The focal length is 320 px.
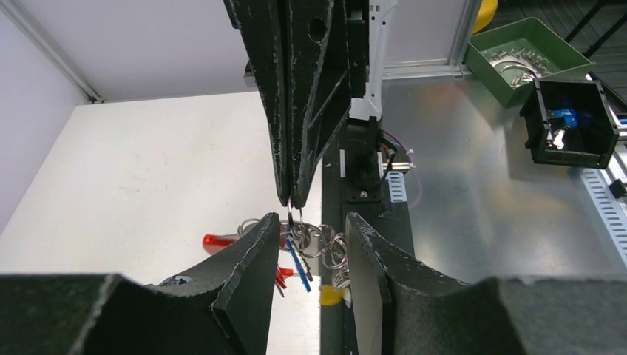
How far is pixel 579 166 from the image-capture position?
23.36 inches

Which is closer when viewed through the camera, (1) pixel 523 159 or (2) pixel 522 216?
(2) pixel 522 216

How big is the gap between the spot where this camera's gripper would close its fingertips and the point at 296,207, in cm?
1.9

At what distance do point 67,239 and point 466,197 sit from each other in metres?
0.811

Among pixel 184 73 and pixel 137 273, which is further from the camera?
pixel 184 73

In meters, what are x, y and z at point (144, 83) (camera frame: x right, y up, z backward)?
(-0.484, 0.273, -0.889)

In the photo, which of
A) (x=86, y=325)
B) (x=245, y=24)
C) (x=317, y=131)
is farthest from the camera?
(x=317, y=131)

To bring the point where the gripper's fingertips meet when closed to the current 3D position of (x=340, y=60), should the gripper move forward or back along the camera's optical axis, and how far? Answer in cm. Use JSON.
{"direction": "forward", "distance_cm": 2.5}

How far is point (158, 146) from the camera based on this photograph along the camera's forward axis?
77.0 cm

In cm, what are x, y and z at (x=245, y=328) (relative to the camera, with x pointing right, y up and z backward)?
(-1.8, -3.6, -7.7)

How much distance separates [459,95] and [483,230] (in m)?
0.343

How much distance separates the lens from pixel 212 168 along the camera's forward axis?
71.7 cm

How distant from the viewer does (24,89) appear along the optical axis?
743 millimetres

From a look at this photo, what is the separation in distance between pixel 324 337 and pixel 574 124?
2.166ft

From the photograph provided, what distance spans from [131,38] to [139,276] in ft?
1.861

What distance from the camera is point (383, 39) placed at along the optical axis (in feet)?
1.488

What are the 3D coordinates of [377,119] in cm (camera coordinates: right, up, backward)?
(10.0, 10.2, -53.6)

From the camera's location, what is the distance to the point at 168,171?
0.727 m

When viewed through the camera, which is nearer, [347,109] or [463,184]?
[347,109]

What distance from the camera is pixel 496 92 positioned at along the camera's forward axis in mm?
725

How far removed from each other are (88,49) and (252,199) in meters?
0.596

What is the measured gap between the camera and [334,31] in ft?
0.536

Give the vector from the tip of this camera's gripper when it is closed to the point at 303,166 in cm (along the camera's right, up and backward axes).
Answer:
(-0.5, 2.5, -0.6)

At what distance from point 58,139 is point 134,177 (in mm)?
291

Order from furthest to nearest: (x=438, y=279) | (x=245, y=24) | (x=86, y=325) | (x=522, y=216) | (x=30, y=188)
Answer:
(x=30, y=188)
(x=522, y=216)
(x=245, y=24)
(x=438, y=279)
(x=86, y=325)

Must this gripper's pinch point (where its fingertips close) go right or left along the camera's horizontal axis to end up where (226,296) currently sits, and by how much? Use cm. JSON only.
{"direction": "left", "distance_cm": 1.7}

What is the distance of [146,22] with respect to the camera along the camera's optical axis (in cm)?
73.5
